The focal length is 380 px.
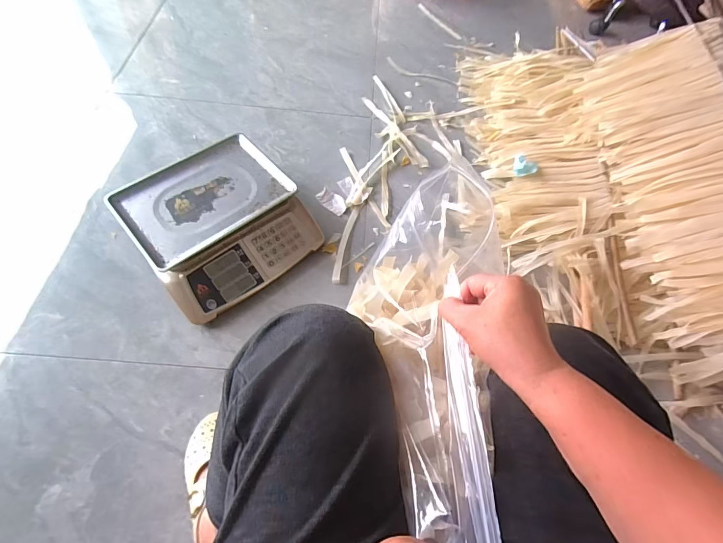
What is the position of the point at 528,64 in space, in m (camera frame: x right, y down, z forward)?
(0.546, -0.675, 1.226)

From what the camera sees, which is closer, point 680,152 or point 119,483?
point 119,483

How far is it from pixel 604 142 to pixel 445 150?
1.341ft

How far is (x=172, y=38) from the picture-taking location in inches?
51.35

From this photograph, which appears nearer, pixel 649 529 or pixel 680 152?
pixel 649 529

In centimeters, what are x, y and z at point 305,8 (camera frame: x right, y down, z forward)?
(-21.8, -103.1, 147.1)

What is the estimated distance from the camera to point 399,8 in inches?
60.12

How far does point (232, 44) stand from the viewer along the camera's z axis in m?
1.30

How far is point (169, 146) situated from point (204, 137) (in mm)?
98

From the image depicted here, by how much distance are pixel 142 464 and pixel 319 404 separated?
0.51 meters

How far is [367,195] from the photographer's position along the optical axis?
98.1cm

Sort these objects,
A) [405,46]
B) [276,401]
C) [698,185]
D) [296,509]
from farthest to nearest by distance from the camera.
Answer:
[405,46]
[698,185]
[276,401]
[296,509]

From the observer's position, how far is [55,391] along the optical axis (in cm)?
70.3

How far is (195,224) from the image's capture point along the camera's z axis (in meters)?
0.79

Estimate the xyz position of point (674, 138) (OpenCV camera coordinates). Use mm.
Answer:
(757, -322, 909)

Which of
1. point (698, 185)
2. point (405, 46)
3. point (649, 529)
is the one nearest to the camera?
point (649, 529)

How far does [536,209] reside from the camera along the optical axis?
94.0cm

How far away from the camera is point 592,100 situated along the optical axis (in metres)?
1.08

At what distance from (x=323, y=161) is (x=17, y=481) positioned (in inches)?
35.79

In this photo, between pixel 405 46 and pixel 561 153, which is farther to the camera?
pixel 405 46

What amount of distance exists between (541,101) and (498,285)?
107.0cm

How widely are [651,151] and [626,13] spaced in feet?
3.29

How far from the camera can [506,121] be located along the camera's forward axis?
114.8 cm
